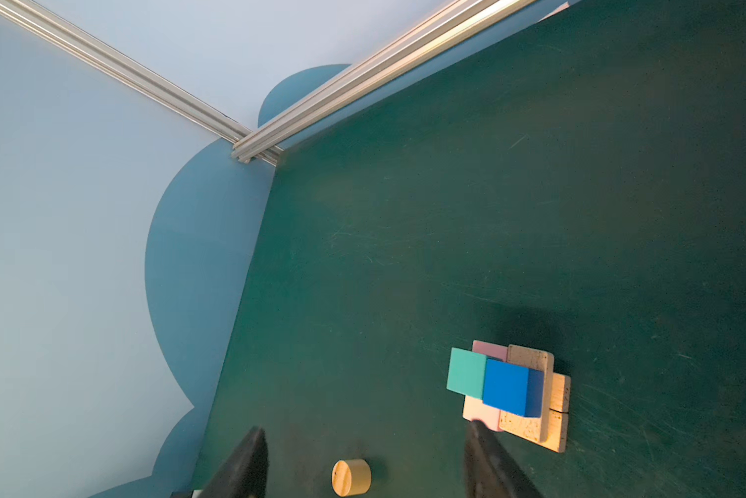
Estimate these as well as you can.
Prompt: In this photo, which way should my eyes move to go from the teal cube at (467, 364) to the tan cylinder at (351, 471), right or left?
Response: left

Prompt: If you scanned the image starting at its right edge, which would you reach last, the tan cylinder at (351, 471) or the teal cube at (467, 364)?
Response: the tan cylinder

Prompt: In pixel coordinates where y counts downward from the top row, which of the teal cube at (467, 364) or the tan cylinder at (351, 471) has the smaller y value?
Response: the teal cube

